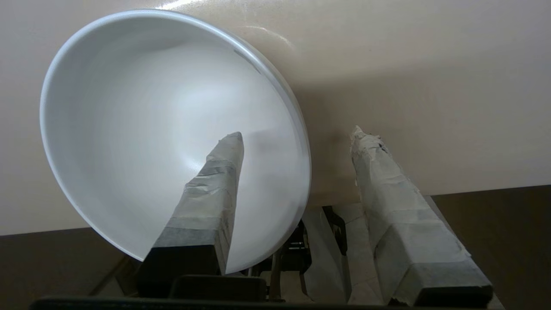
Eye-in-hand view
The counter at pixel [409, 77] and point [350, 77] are 1.2 inches apart.
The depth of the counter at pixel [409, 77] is 5.5 inches.
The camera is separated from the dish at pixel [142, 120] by 5.4 inches.
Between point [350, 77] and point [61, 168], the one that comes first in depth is point [61, 168].
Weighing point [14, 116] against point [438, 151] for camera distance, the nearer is point [438, 151].
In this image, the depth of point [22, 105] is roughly 7.1 inches.
